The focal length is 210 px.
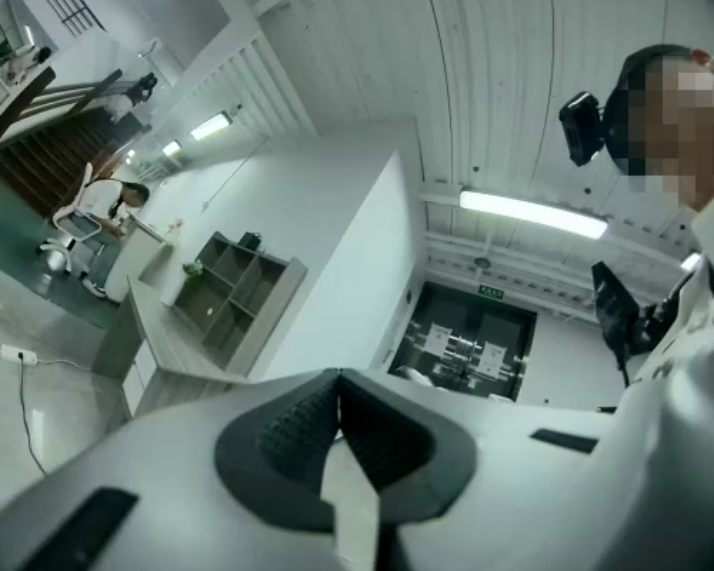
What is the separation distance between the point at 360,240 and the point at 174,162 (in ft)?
17.416

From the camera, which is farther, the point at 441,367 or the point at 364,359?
the point at 441,367

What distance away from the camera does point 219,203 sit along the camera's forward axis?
1.858 metres

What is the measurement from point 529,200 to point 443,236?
130.3cm

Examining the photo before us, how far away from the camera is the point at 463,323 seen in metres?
3.246

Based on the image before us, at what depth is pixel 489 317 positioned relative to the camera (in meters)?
3.160

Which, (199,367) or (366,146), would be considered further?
(366,146)

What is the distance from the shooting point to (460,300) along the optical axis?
3.402m

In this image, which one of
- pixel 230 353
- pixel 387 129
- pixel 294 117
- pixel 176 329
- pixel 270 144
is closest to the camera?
pixel 176 329

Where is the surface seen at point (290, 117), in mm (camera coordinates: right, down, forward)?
(-709, -1840, 1884)

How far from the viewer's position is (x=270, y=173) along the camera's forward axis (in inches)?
68.77

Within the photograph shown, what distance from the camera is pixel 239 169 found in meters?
2.096

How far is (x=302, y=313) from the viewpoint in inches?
39.46

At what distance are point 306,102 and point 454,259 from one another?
9.173 ft

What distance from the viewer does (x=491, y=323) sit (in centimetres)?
311.4

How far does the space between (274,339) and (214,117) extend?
2.633m

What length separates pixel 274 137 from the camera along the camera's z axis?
2.182 m

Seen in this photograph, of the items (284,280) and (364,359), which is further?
(364,359)

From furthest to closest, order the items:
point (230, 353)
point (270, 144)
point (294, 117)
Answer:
point (270, 144) → point (294, 117) → point (230, 353)

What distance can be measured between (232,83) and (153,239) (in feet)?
6.409

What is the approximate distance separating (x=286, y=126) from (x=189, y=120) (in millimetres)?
2091

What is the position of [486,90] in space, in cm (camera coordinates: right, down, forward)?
(92.0, -129.6, 101.7)

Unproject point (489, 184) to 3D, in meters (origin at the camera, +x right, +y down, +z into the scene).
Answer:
(1.249, -0.909, 1.724)
